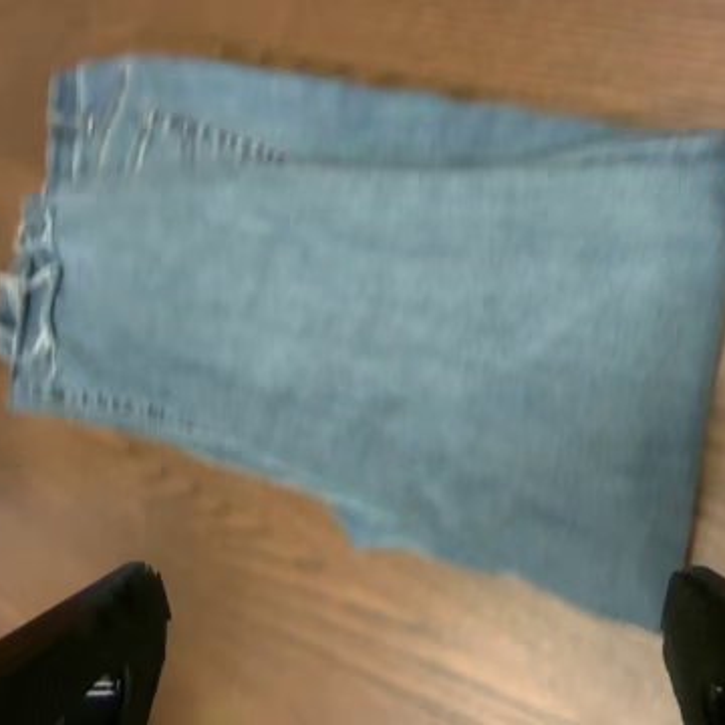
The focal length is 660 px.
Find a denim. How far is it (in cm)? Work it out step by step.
Location: (367, 288)
Endpoints: (328, 501), (394, 92)
Size in pixels = √((394 - 328)² + (501 - 92)²) = 414 px
True size ≈ 23.7 cm
Depth = focal length · true size / size in pixels = 660 · 23.7 / 414 = 37.8 cm
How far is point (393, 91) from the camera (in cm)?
35.6
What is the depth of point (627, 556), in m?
0.307
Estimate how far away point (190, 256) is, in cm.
41.2
